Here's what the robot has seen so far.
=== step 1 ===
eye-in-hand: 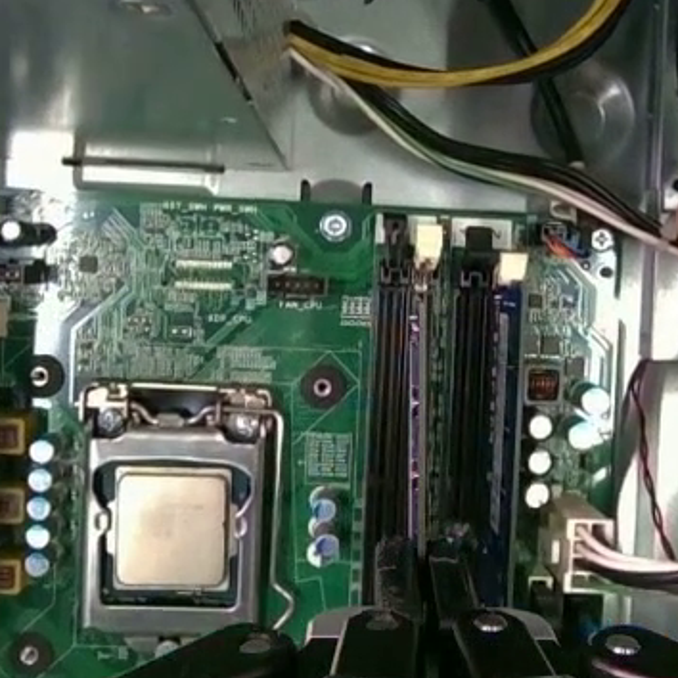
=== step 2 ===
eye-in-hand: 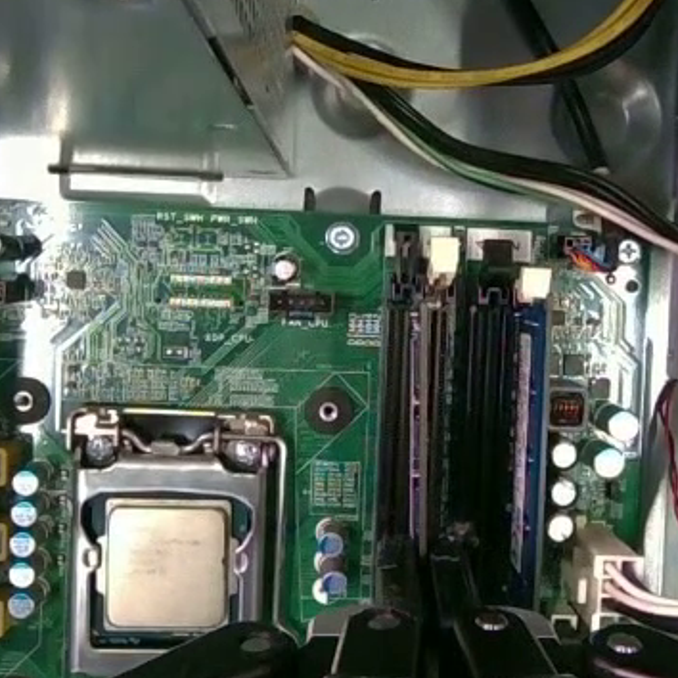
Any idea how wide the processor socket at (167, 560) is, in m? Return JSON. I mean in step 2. {"value_m": 0.031}
